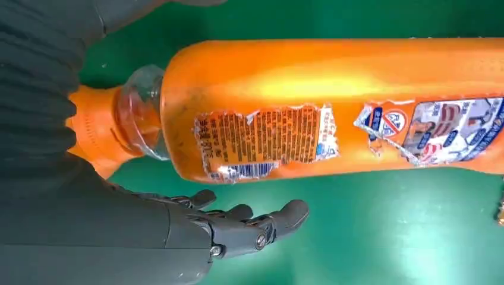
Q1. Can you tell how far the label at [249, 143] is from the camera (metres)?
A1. 0.136m.

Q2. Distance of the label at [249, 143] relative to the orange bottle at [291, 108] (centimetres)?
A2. 2.9cm.

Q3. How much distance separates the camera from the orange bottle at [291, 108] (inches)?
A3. 5.0in.

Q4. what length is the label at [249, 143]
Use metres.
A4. 0.071m.

